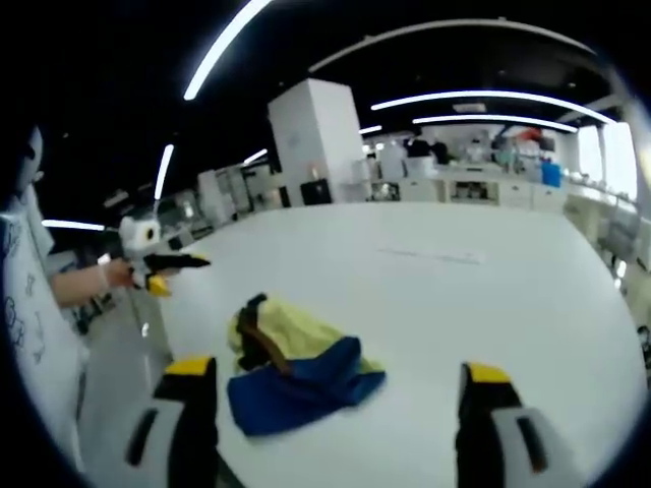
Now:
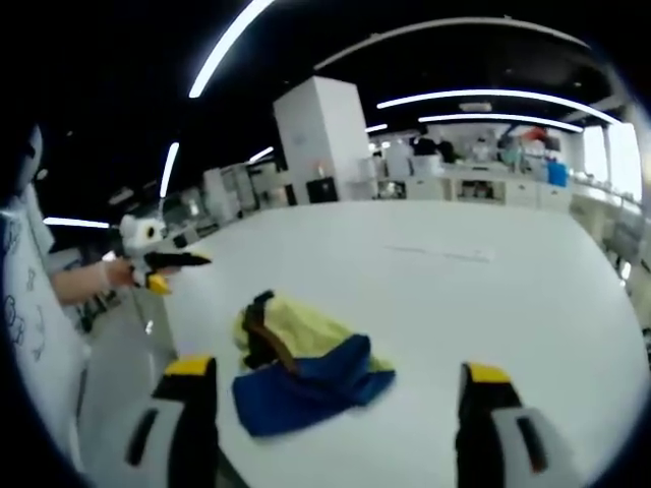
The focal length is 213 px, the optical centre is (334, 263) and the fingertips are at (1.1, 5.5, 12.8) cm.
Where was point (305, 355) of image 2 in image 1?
[298, 357]
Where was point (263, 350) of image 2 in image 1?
[257, 351]
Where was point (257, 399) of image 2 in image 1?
[252, 400]
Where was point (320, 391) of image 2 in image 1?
[313, 393]
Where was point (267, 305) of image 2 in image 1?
[260, 308]
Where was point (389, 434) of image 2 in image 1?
[380, 434]
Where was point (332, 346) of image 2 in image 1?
[323, 348]
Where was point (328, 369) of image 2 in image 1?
[319, 371]
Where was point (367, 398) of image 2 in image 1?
[358, 398]
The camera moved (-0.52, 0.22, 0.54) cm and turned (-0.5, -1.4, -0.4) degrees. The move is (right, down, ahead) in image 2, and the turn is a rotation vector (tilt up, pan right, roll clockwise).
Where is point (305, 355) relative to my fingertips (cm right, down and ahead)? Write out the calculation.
Same point in image 1: (298, 357)
Lens distortion: small
Without the rotation = (298, 357) rotated by (0.5, 1.4, 0.4) degrees = (303, 354)
Parallax in x = 303 - 305 = -2 px, too small to triangulate
Depth by eye ≈ 27.4 cm
Right of the camera ≈ -4.0 cm
Down from the camera ≈ 12.7 cm
Offset = (right, down, depth) - fingertips = (-4.0, 12.7, 27.4) - (1.1, 5.5, 12.8) = (-5.1, 7.2, 14.6) cm
Between the fingers? no
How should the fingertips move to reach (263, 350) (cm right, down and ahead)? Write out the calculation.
Same point in image 1: (257, 351)
Lens distortion: too large to triangulate
Depth by eye ≈ 29.2 cm
Right of the camera ≈ -10.7 cm
Down from the camera ≈ 13.1 cm
Offset = (right, down, depth) - fingertips = (-10.7, 13.1, 29.2) - (1.1, 5.5, 12.8) = (-11.8, 7.6, 16.4) cm
Between the fingers? no
